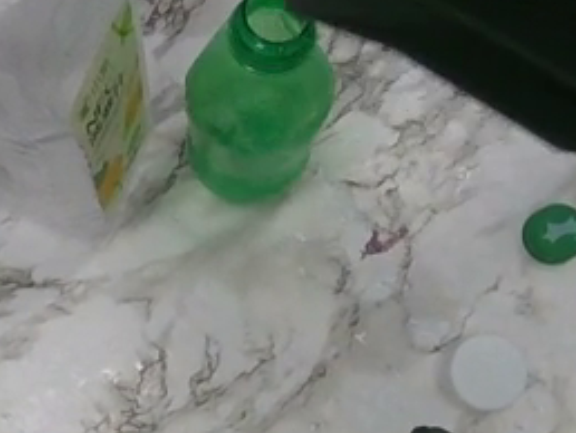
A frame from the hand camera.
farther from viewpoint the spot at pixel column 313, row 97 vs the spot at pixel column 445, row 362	the spot at pixel column 445, row 362
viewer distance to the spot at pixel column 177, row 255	18 in
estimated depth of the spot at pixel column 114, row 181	16 in
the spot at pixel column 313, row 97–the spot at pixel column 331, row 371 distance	6 in
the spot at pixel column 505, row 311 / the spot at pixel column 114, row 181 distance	8 in
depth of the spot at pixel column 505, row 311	18 in
